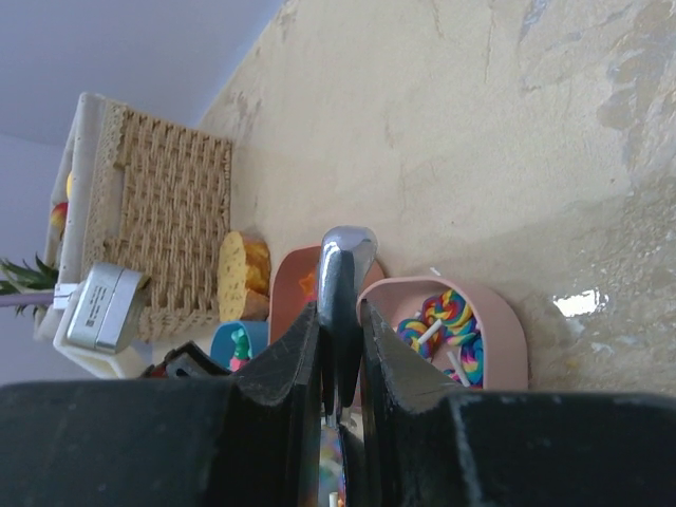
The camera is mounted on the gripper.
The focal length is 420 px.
Question: Find the distance between the spot at 526,16 and the spot at 625,279. Measure in meters. Just the number.
Answer: 0.16

Question: how much further is the spot at 625,279 than the spot at 308,324 from the cam
Measure in meters. Just the number.
Answer: 0.07

Question: Camera-to-spot at 633,375 range? Measure in meters. Just the number.
Answer: 0.18

Question: Need depth of the spot at 427,310 from the camera. Measure in meters. Just the number.
Answer: 0.25

Question: How far does the spot at 201,126 lie from the point of view of this shot? Measure in meters. Just the number.
Answer: 0.69

